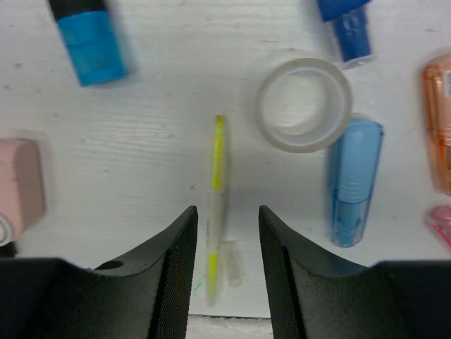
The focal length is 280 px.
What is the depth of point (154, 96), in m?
0.162
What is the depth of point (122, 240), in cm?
19.9
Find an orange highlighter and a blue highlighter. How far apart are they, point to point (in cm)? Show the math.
Orange highlighter: at (437, 70), depth ≈ 14.3 cm
Blue highlighter: at (83, 21), depth ≈ 13.4 cm
Difference across the image ≈ 18.1 cm
Depth difference = 14.3 − 13.4 = 0.9 cm
Total distance = √(difference across the image² + depth difference²) = √(18.1² + 0.9²) = 18.1 cm
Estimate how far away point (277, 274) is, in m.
0.086
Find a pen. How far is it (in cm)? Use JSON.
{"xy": [215, 222], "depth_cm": 19.1}
